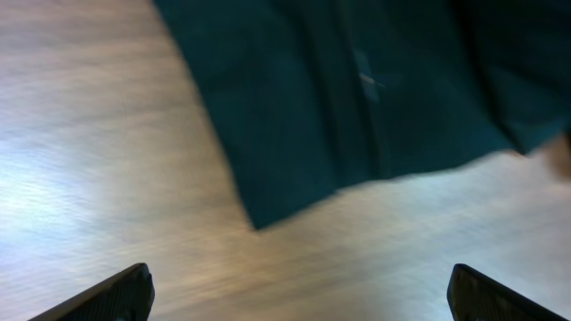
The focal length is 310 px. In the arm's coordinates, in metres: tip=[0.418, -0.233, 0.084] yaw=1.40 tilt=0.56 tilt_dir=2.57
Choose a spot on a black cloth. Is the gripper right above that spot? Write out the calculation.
Black cloth: at (362, 90)
Going straight down, the gripper lands at: (264, 233)
Offset right in the image ~ 0.049 m
Offset up in the image ~ 0.082 m
Image right, in the arm's axes = (cos(yaw), sin(yaw)) = (cos(1.40), sin(1.40)) = (0.170, 0.985)
Image up, in the arm's axes = (-sin(yaw), cos(yaw)) = (-0.985, 0.170)
Move = offset right * image right + offset up * image up = 0.049 * (0.170, 0.985) + 0.082 * (-0.985, 0.170) = (-0.072, 0.062) m
Goal = tip + move = (0.418, -0.233) + (-0.072, 0.062) = (0.346, -0.171) m
Distance to move = sqrt((-0.072)**2 + 0.062**2) = 0.095 m
Lined up (within 0.02 m)? 0.095 >= 0.02, so no
